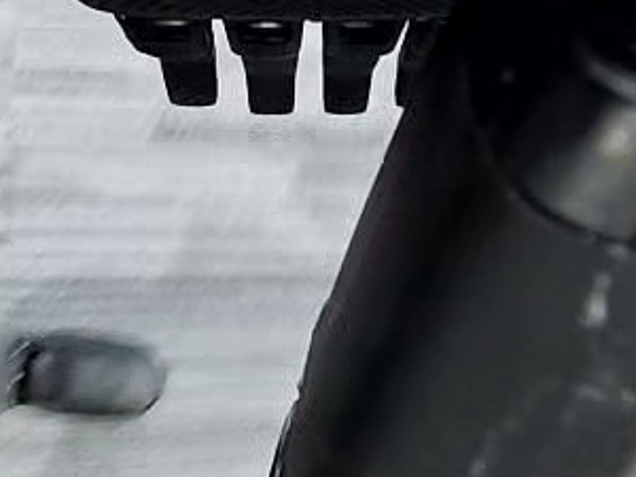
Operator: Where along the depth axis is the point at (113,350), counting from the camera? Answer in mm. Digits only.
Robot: 566
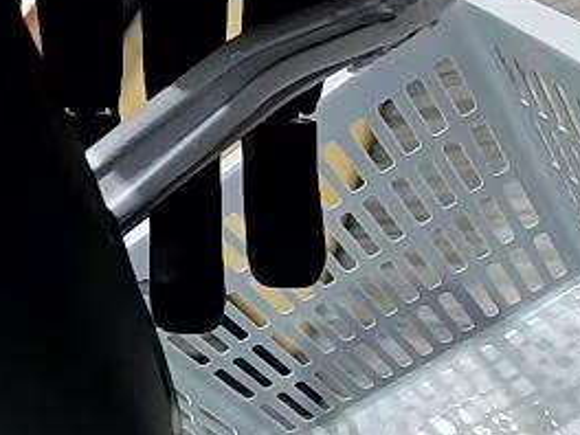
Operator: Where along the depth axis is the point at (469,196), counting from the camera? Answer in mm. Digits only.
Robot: 389
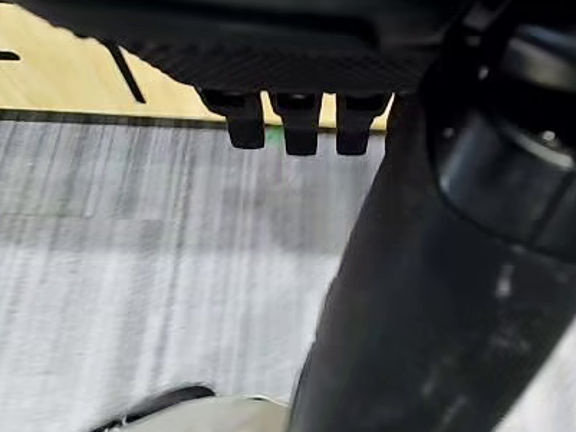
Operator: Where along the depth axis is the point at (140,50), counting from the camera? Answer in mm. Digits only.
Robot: 75
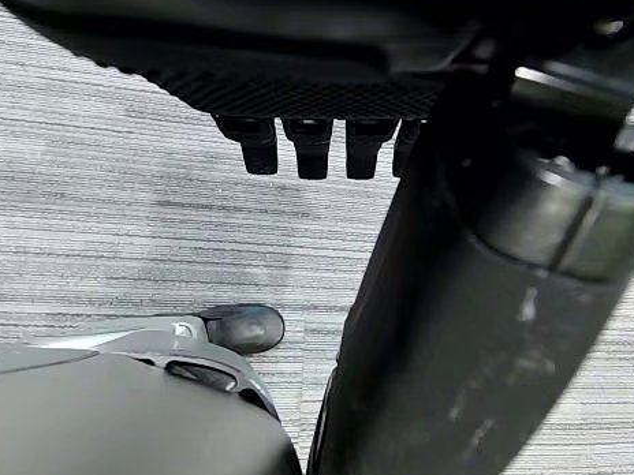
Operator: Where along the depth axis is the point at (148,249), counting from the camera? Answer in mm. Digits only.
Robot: 562
